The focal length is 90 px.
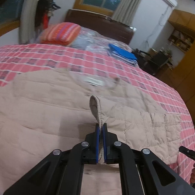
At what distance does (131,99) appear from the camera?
265 mm

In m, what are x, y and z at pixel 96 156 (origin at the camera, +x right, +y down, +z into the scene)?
(-0.001, 0.050, 0.067)

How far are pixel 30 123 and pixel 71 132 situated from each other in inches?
3.43

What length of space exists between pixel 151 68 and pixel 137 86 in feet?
6.06

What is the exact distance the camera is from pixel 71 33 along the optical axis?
3.015 feet

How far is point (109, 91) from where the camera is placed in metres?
0.26

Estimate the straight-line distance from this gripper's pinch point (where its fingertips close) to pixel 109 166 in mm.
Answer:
93

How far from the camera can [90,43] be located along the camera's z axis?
1358mm

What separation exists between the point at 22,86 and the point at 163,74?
224.1cm

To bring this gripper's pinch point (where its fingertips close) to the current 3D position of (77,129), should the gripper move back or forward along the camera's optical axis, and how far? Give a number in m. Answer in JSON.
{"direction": "forward", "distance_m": 0.043}

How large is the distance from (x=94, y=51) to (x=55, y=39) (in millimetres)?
585

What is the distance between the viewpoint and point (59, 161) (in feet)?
0.19

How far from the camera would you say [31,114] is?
0.15 m

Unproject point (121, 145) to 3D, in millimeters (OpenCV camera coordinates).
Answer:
(23, 46, 76)

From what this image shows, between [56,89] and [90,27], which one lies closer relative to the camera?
[56,89]

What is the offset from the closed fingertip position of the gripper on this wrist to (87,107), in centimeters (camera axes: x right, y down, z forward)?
(-2.7, -1.8, 7.8)

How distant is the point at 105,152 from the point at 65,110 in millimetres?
139

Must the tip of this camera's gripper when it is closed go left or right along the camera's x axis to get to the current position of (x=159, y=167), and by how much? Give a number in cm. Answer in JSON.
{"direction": "right", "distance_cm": 4.6}

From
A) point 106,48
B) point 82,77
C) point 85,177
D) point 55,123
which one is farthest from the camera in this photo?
point 106,48

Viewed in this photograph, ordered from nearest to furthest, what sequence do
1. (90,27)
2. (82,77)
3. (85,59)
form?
(82,77)
(85,59)
(90,27)

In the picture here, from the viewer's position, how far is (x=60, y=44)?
0.90 metres

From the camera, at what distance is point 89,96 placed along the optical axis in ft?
0.75

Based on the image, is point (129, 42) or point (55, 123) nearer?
point (55, 123)

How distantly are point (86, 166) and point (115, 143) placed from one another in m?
0.10

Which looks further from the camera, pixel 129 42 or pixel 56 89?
pixel 129 42

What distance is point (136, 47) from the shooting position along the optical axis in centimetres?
215.8

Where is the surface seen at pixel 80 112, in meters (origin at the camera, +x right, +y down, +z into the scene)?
(-0.037, 0.033, 0.194)
